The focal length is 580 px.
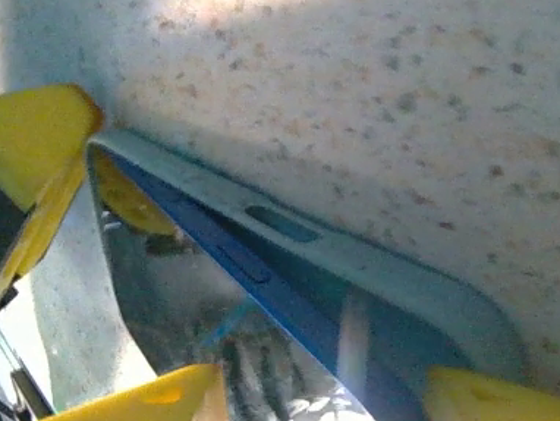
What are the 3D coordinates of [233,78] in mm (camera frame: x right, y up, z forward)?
(-10, 30, 129)

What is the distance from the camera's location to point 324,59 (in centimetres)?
10.4

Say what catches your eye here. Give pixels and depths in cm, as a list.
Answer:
- pale grey-green phone case (434, 294): 9.3 cm

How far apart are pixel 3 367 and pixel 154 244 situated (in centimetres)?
50.7

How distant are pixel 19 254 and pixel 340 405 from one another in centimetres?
10.8

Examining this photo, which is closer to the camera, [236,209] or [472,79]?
[472,79]

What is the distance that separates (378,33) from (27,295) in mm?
371

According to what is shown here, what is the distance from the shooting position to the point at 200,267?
15.5 centimetres

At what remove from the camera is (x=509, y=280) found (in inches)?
3.44

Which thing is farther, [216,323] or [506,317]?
[216,323]

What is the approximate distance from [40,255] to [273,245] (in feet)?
0.415

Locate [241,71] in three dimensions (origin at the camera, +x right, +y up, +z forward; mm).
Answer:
(-8, 31, 126)

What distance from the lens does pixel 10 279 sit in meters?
0.182

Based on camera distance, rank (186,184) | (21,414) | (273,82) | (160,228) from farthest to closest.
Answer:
(21,414), (160,228), (186,184), (273,82)

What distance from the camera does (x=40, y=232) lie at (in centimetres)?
18.5

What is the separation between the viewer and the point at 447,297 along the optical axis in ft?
0.302

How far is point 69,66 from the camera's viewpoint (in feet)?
0.684

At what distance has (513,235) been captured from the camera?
0.084 meters
